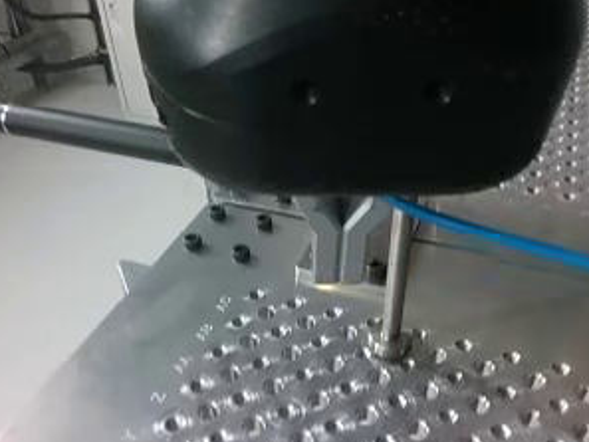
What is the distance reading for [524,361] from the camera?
0.26 metres

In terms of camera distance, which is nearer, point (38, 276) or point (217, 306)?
point (217, 306)

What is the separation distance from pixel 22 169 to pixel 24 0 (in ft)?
2.12

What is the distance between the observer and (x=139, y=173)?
5.731 feet

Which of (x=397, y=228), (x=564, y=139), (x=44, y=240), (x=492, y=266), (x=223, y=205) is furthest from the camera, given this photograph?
(x=44, y=240)

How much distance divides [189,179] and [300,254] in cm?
142.9

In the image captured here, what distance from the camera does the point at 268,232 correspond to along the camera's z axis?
34.0cm

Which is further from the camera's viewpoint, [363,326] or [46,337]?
[46,337]

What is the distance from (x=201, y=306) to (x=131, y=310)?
3.4 cm

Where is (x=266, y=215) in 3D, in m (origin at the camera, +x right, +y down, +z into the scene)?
(-0.016, -0.003, 0.347)

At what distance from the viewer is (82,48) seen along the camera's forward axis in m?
2.15

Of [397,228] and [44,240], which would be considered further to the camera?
[44,240]

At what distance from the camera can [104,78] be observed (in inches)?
87.16

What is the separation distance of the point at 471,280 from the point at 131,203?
1431mm

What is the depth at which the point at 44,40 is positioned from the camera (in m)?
2.13

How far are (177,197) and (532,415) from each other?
147.4 cm

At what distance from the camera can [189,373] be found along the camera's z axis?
0.849ft

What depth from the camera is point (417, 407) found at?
0.793 feet

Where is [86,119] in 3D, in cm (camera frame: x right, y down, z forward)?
(-17.9, -8.7, 51.9)

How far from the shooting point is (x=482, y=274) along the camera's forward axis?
306 mm

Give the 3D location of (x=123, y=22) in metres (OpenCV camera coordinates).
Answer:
(-0.501, -0.583, 1.785)

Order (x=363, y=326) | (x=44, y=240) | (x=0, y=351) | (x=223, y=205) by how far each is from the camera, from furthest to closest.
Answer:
(x=44, y=240)
(x=0, y=351)
(x=223, y=205)
(x=363, y=326)

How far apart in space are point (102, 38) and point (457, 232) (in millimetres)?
2022
